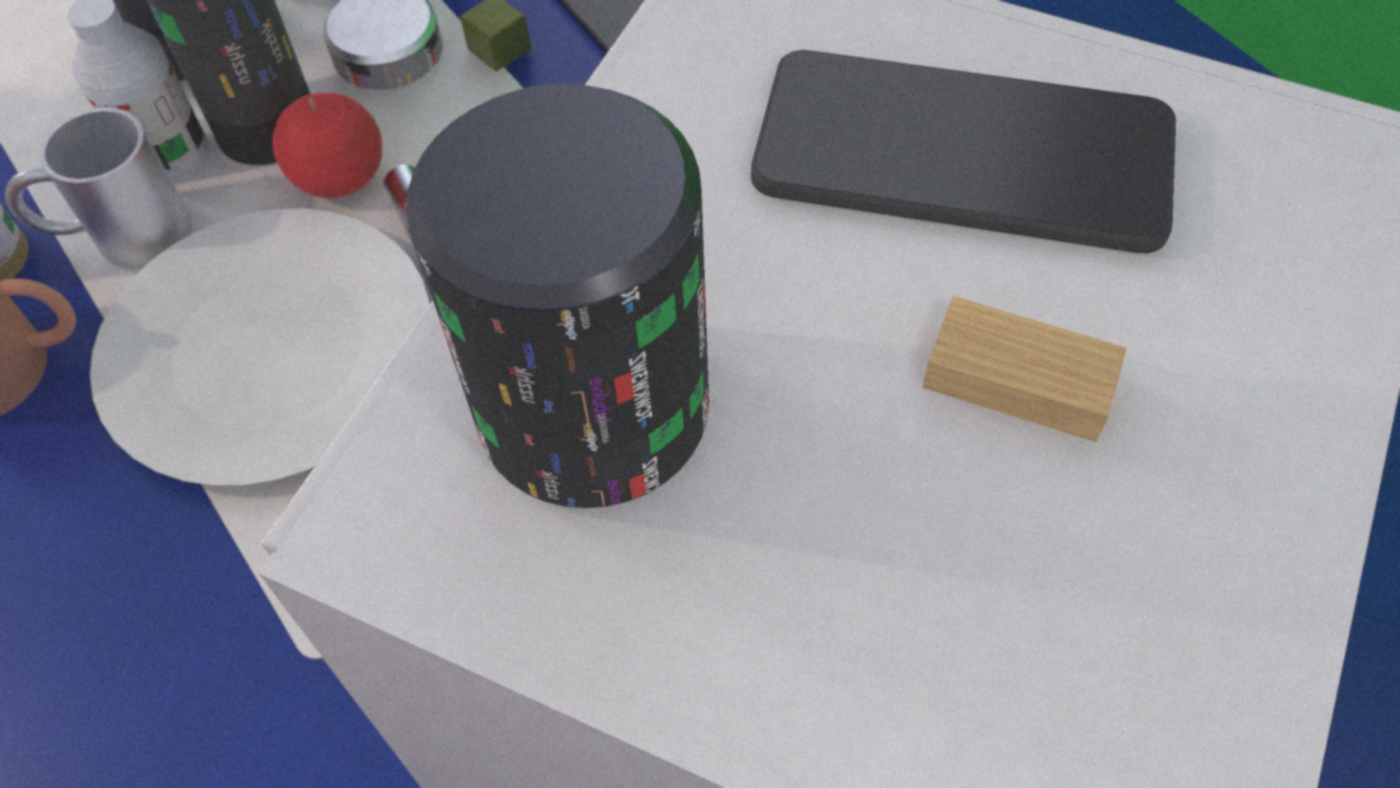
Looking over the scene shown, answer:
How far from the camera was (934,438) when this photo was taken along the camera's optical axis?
400mm

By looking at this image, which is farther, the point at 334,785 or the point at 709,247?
the point at 334,785

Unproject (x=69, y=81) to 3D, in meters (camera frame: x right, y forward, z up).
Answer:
(-0.485, 0.980, 0.240)

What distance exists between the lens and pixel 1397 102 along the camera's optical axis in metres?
0.879

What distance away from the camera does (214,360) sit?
83.2 cm

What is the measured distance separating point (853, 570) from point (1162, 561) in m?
0.091

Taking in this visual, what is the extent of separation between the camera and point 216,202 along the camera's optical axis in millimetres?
910

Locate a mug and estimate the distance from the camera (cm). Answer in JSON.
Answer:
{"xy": [113, 201], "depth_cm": 82.4}

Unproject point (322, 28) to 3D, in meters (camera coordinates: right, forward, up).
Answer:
(-0.298, 1.005, 0.288)

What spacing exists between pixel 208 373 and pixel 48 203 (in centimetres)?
21.2

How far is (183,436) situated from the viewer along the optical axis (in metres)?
0.794

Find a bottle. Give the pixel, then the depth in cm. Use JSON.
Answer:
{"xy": [136, 84], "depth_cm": 84.5}

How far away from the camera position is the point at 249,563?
757 mm

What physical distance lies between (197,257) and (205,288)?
0.079 ft

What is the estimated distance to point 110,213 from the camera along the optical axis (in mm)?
831

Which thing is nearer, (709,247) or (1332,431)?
(1332,431)

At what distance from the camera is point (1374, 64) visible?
87.9 centimetres

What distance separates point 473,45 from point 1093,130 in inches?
24.71

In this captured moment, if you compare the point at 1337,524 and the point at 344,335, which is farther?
the point at 344,335
